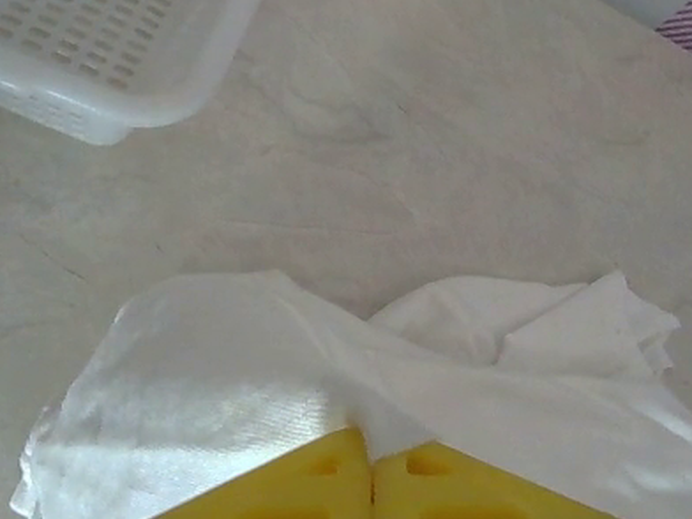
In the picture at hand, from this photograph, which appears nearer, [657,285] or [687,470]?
[687,470]

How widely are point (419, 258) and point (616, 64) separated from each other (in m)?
0.28

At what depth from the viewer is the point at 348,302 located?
1.292 ft

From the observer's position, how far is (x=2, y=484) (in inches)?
11.99

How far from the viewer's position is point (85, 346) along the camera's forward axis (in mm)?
335

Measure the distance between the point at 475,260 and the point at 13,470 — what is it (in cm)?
27.4

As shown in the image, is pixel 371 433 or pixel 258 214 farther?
pixel 258 214

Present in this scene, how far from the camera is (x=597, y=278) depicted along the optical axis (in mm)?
470

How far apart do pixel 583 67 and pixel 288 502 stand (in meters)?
0.54

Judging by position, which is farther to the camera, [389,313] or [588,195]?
[588,195]

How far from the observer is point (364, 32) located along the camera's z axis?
0.47 meters

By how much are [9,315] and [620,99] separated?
0.46 m

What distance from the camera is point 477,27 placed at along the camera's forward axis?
1.671ft

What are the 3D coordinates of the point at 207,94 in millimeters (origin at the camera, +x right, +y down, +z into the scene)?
(-57, -69, 285)

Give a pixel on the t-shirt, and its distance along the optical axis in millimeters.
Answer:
(519,382), 380 millimeters

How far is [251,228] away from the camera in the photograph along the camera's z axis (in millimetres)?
387

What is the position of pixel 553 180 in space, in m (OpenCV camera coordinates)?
(0.147, -0.056, 0.485)

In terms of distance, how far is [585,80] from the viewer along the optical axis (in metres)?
0.54
